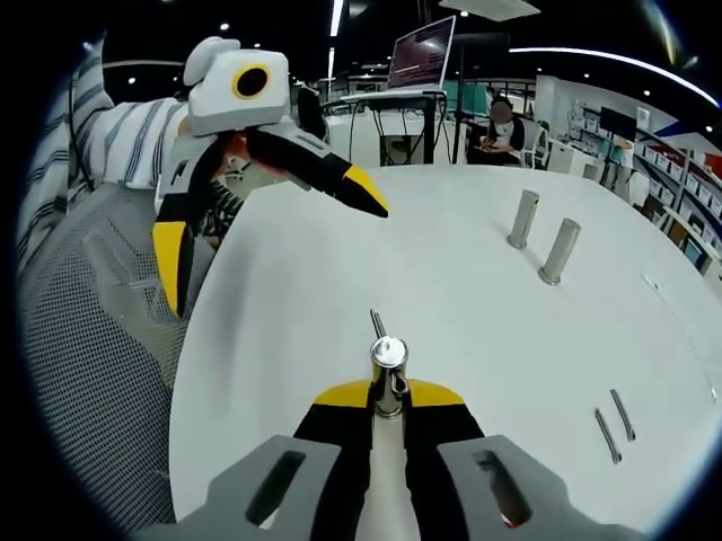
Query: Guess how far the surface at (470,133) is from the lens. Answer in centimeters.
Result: 204.0 cm.
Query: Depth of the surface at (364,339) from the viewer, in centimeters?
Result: 15.7 cm.
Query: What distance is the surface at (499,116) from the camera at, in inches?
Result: 63.7 in.
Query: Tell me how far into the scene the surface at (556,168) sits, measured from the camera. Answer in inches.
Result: 88.1 in.
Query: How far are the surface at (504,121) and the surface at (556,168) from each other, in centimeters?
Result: 131.7 cm.
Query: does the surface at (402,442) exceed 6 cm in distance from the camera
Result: Yes.
